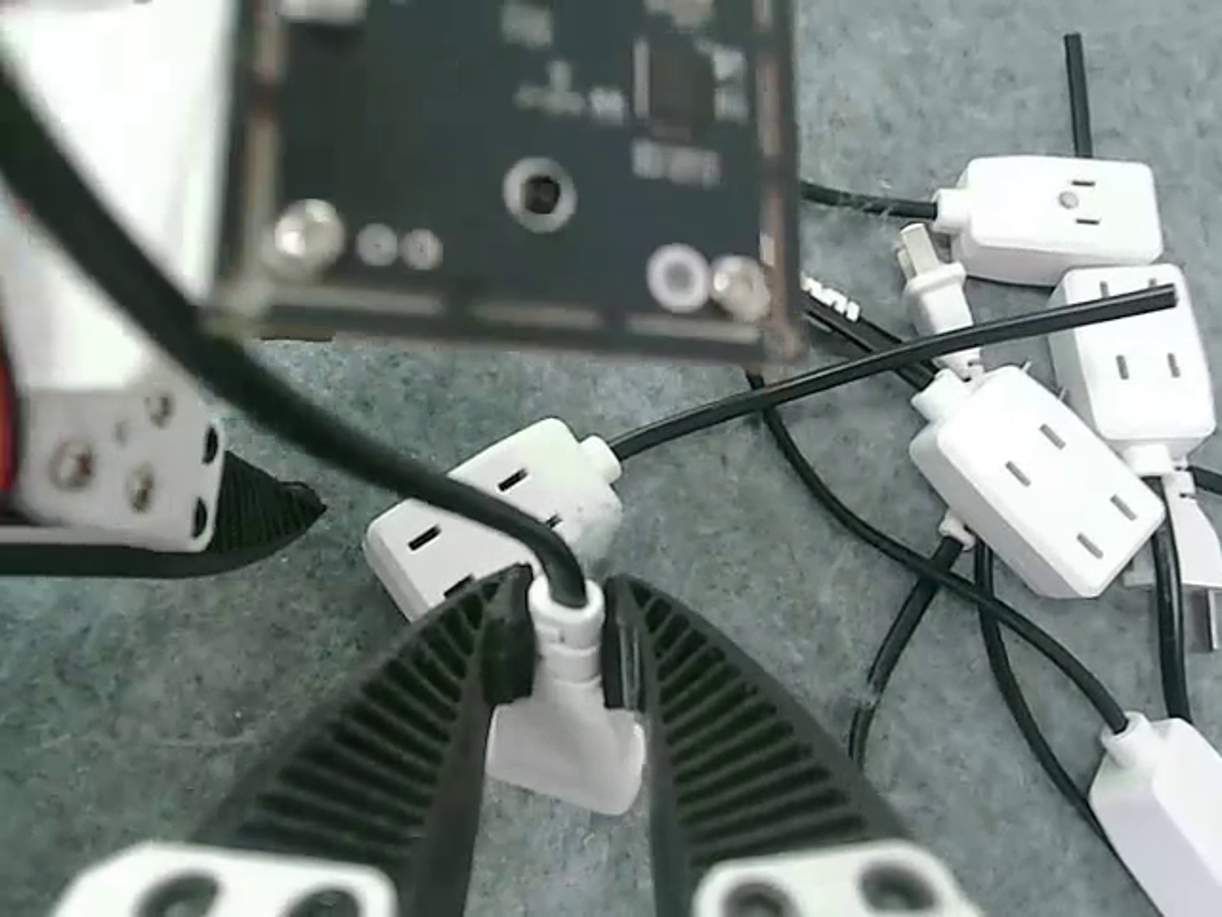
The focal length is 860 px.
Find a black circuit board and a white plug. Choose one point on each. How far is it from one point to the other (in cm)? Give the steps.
Black circuit board: at (499, 157), depth ~ 5.6 cm
White plug: at (1028, 218), depth ~ 22.7 cm
Gap across the image ~ 12.1 cm
Depth gap = 22.7 - 5.6 = 17.1 cm
Total distance = sqrt(gap across the image**2 + depth gap**2) = sqrt(12.1**2 + 17.1**2) = 20.9 cm
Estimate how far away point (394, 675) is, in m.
0.101
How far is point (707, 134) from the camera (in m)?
0.060
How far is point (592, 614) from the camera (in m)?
0.117
